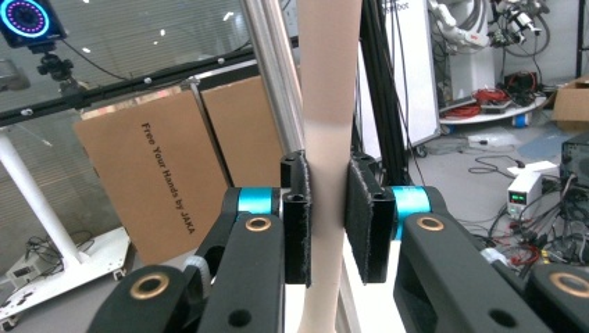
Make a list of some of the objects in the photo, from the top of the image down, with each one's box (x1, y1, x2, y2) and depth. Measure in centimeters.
1. silver metal pole: [242, 0, 304, 154]; 14.0 cm
2. whiteboard: [358, 0, 439, 158]; 219.7 cm
3. brown cardboard box: [201, 76, 283, 187]; 182.6 cm
4. red cable: [472, 89, 510, 105]; 252.1 cm
5. brown cardboard box: [75, 92, 226, 264]; 173.0 cm
6. red cable: [443, 104, 481, 118]; 257.0 cm
7. white metal stand: [0, 128, 131, 329]; 200.9 cm
8. silver metal pole: [0, 128, 83, 269]; 168.5 cm
9. white power supply box: [507, 171, 542, 221]; 132.5 cm
10. white power supply box: [6, 247, 60, 289]; 188.8 cm

